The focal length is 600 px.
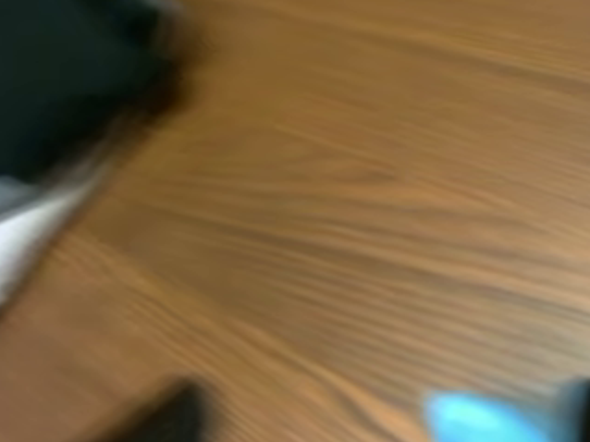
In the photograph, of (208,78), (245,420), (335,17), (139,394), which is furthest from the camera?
(208,78)

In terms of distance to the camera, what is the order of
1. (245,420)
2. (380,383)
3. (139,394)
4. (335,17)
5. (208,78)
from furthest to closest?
1. (208,78)
2. (335,17)
3. (139,394)
4. (245,420)
5. (380,383)

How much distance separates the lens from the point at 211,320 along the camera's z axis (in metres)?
0.39

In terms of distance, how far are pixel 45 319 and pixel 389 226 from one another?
10.04 inches

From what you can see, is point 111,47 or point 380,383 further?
point 111,47

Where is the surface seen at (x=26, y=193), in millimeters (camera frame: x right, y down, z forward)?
(-179, -20, 438)

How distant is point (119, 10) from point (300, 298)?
0.742 ft

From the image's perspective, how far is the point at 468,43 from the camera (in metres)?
0.37

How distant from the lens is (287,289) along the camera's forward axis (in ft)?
1.21

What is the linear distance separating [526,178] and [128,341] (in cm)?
27.0

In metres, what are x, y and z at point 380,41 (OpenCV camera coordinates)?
(0.059, -0.123, 0.402)

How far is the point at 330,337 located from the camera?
0.35 m

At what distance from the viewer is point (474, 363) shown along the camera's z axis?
302mm

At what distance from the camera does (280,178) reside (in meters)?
0.40

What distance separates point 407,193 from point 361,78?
0.09 metres

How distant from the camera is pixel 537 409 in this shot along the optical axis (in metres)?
0.28

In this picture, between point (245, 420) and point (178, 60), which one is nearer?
point (245, 420)

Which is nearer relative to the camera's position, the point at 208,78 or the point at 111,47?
the point at 111,47

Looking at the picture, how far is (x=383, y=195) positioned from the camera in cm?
36.0

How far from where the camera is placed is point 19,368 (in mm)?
445

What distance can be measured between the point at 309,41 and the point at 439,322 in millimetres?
226

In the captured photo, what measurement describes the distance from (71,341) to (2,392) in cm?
6.0

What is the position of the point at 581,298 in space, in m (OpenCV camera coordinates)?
(0.145, 0.040, 0.287)
